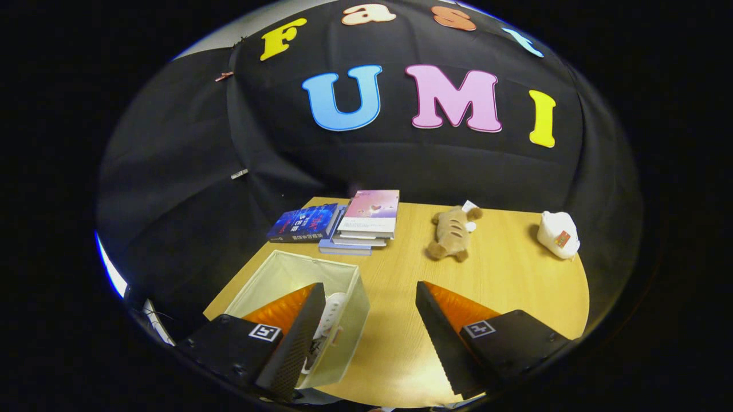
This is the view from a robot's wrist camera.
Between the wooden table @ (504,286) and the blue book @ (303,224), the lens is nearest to the wooden table.
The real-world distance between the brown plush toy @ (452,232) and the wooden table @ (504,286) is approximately 23 cm.
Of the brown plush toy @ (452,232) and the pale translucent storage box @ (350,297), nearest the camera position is the pale translucent storage box.
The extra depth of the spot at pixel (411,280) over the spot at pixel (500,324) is 38 cm.
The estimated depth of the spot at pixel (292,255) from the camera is 33 cm.
